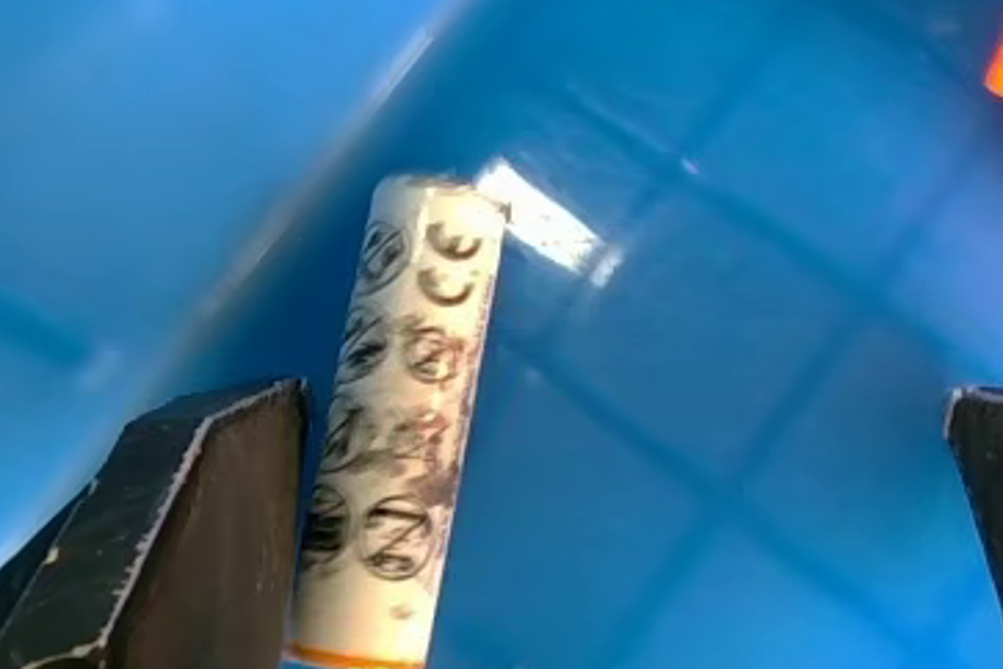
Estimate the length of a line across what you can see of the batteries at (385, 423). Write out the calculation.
Real size ≈ 1.4 cm
Endpoints: (328, 413), (467, 439)
Apparent size = √((467 - 328)² + (439 - 413)²) = 141 px
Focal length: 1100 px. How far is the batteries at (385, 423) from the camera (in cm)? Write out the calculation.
Depth = focal length · real size / apparent size = 1100 · 1.4 / 141 = 10.9 cm
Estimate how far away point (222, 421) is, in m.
0.081
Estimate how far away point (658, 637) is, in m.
0.112
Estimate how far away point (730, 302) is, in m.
0.118
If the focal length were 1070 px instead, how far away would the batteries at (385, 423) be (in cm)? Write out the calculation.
Depth = focal length · real size / apparent size = 1070 · 1.4 / 141 = 10.6 cm
